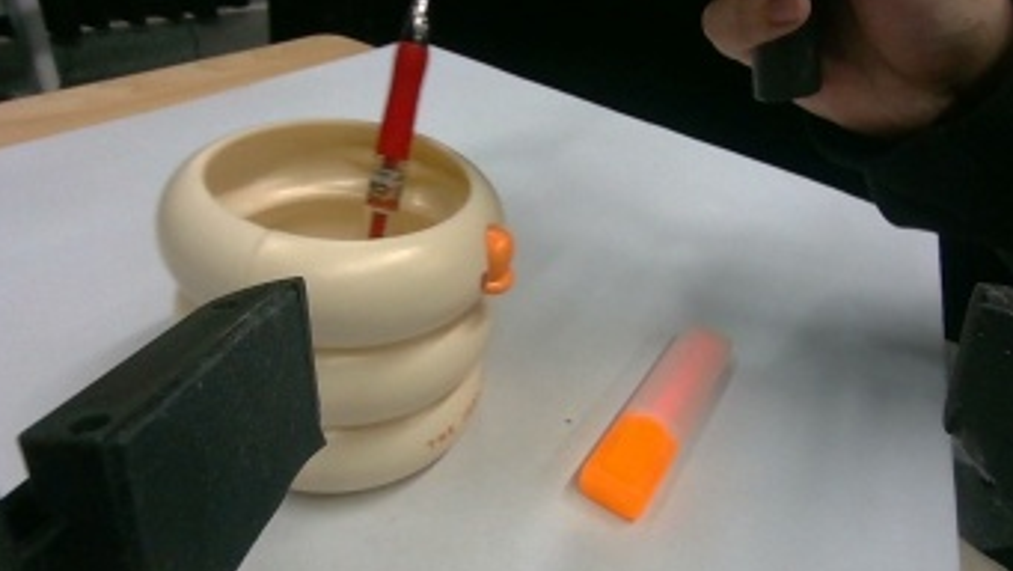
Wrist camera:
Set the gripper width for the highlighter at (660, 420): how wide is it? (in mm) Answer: ~29 millimeters
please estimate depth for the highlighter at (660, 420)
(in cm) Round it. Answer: ~26 centimeters
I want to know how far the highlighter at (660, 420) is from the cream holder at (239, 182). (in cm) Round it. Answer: ~18 centimeters
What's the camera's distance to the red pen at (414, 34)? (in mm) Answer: ~216 millimeters
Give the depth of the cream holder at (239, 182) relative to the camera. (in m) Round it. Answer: ~0.22 meters
